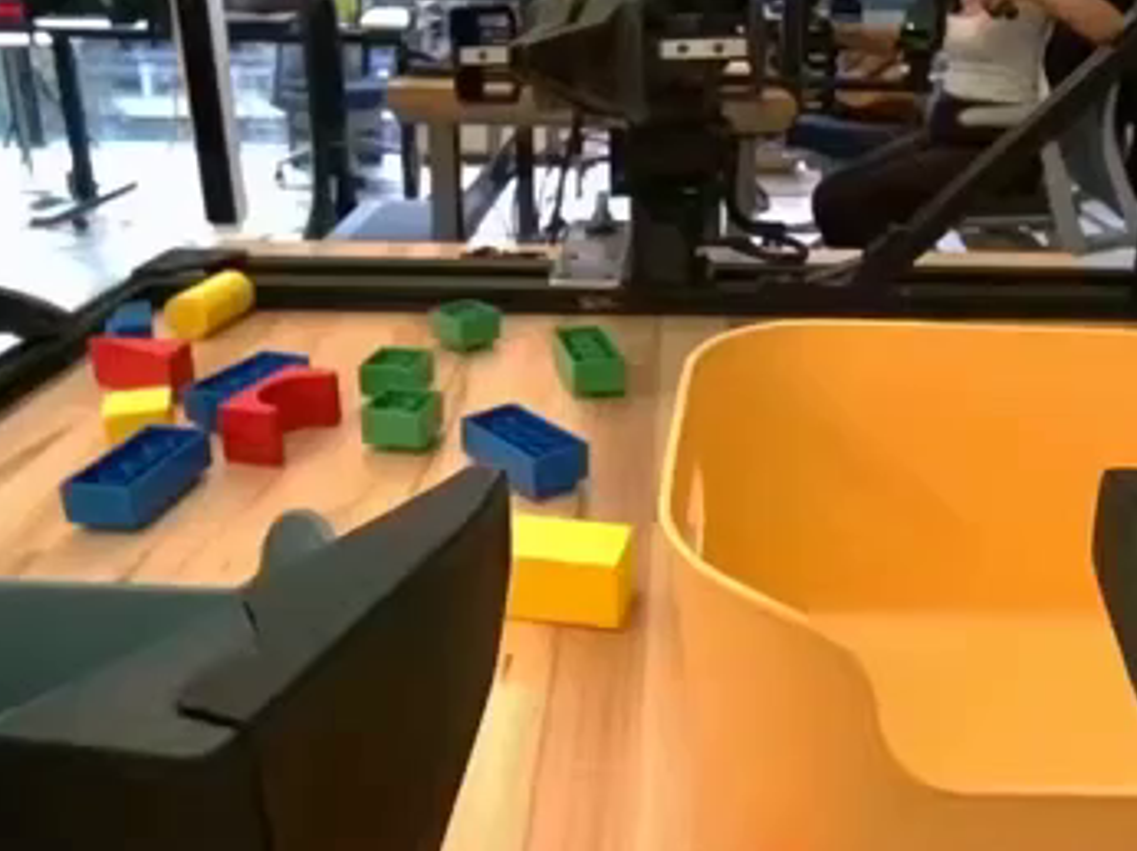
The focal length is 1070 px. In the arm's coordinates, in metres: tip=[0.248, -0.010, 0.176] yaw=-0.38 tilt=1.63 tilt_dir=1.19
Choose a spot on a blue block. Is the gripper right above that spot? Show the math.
Blue block: pixel (517, 441)
Where the gripper would land: below the image
Gap right in the image: about -0.085 m
Gap up in the image: about 0.289 m
Image right, in the arm's axes = (cos(yaw), sin(yaw)) = (cos(-0.38), sin(-0.38)) = (0.929, -0.371)
Image up, in the arm's axes = (-sin(yaw), cos(yaw)) = (0.371, 0.929)
Move = gap right * image right + gap up * image up = -0.085 * (0.929, -0.371) + 0.289 * (0.371, 0.929) = (0.028, 0.300) m
New position = tip + move = (0.248, -0.010) + (0.028, 0.300) = (0.276, 0.290) m
Distance to move = sqrt(0.028^2 + 0.300^2) = 0.301 m
Lined up (within 0.02 m)? 0.301 >= 0.02, so no
